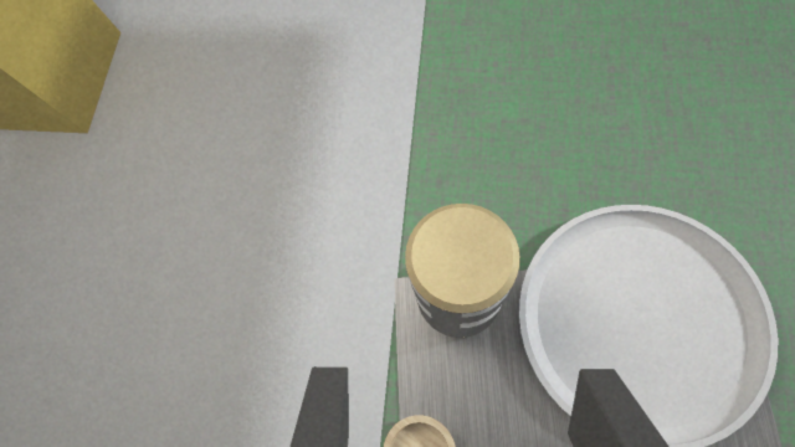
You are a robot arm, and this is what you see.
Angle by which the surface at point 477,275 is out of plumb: 90°
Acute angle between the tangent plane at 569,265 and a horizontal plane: 0°
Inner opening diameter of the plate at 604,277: 17.1cm
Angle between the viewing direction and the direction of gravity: 20°
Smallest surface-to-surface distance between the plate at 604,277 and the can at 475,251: 1.3cm
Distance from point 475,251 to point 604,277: 15.9cm
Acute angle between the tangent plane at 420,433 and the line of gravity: 90°
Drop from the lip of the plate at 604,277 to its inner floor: 1.0cm
